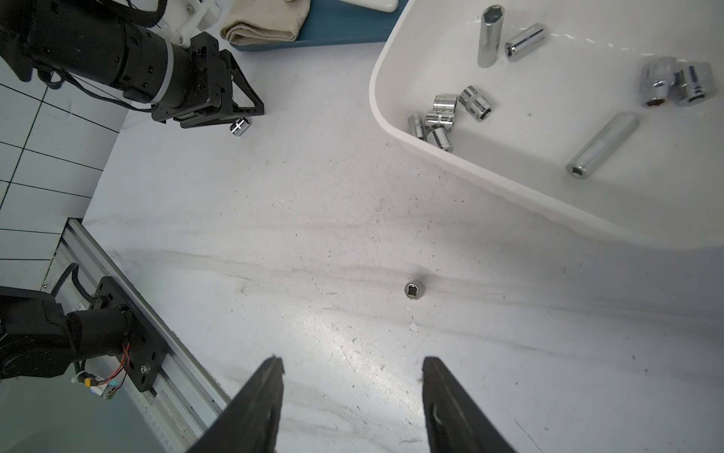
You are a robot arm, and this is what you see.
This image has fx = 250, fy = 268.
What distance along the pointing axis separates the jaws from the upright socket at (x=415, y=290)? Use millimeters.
113mm
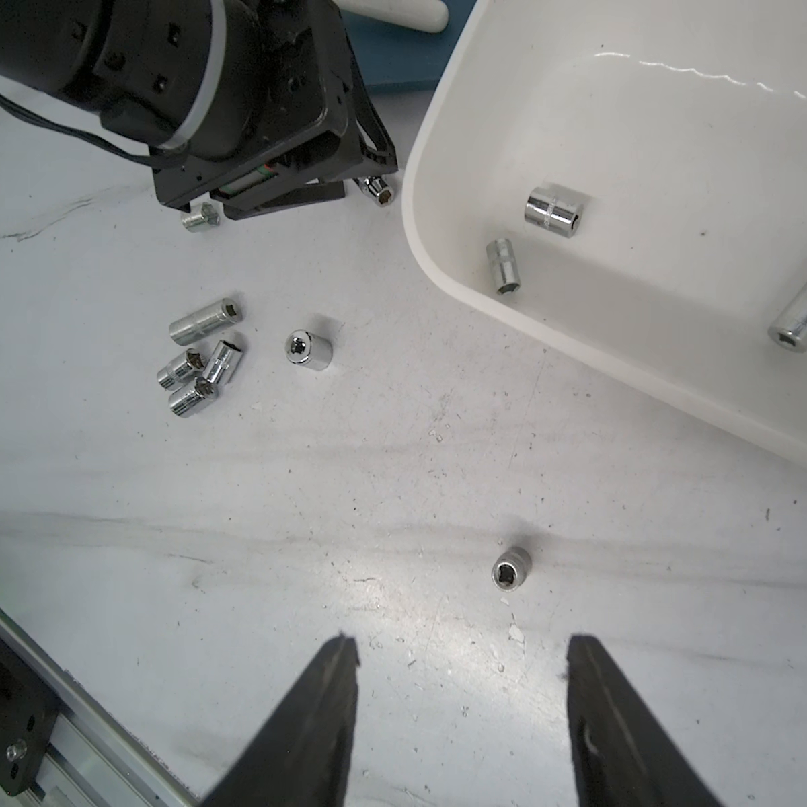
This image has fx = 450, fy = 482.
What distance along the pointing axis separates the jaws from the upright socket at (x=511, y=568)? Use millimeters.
97mm
